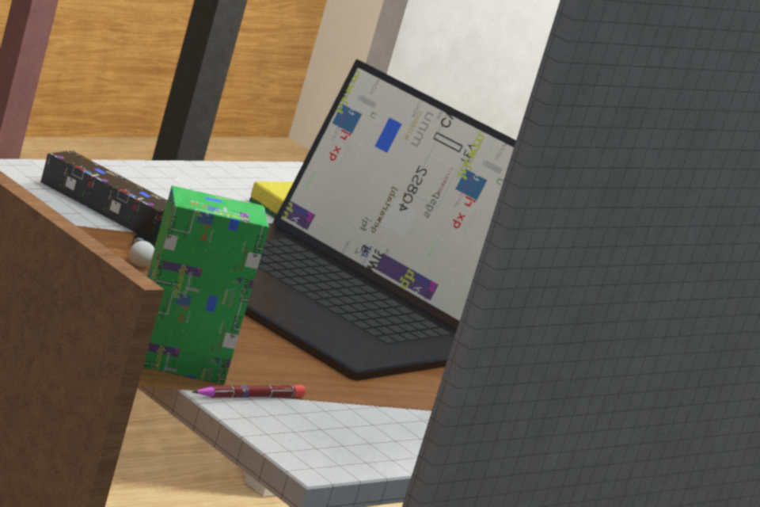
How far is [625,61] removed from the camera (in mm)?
2189

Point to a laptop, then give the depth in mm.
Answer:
[380,230], 2959 mm

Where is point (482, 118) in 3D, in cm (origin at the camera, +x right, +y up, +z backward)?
(18.1, 23.8, -452.3)

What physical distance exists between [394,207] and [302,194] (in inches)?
5.19

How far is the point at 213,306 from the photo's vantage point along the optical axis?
2.529 metres

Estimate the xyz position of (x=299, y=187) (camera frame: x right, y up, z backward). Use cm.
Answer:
(-9.5, 7.8, -303.4)

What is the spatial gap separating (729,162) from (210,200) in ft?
1.710

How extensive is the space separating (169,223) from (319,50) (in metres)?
4.170

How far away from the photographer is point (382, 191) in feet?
9.740

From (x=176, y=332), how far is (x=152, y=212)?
1.255 feet

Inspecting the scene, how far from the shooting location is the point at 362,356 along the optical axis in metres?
2.711

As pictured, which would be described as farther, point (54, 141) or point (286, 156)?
point (286, 156)

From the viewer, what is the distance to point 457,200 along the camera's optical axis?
2912mm

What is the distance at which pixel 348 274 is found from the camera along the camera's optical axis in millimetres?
2944

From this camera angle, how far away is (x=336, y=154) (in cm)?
301.6

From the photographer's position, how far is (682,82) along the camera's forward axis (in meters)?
2.252

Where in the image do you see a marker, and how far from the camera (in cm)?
(252,391), 254.3 cm

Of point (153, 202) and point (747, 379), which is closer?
point (747, 379)

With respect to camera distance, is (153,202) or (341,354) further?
(153,202)
